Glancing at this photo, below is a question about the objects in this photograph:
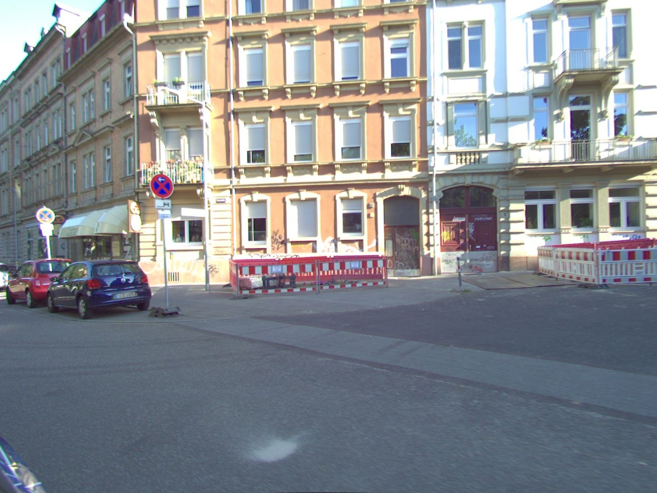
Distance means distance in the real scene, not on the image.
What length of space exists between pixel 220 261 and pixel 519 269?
514 inches

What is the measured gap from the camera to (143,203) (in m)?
19.0

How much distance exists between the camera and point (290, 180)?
1847 cm

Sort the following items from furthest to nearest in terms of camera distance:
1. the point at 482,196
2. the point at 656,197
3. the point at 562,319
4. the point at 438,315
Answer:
the point at 482,196 → the point at 656,197 → the point at 438,315 → the point at 562,319

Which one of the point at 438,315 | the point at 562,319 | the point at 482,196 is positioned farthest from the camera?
the point at 482,196

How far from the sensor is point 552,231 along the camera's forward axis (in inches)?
693

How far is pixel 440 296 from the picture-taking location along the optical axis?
11832 mm

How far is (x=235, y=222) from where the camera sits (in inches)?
737

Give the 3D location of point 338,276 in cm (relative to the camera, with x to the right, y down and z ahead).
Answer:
(41, 118, 1667)

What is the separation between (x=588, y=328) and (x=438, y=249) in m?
11.1

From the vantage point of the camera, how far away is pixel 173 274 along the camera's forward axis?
18.8 m

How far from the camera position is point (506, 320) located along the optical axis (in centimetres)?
782

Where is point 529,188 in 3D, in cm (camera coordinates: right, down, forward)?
(863, -242, 1765)

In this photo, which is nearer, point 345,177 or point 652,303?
point 652,303

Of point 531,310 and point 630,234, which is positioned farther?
point 630,234

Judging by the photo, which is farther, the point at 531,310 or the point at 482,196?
the point at 482,196

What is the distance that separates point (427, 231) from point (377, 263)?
16.0ft

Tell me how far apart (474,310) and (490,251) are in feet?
31.5

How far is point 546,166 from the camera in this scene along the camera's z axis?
1666 centimetres

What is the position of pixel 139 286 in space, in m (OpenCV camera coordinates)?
(-4.96, 1.01, 10.72)

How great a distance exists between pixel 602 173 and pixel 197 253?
1785 centimetres

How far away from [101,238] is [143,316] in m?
12.9

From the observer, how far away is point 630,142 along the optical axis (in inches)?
666
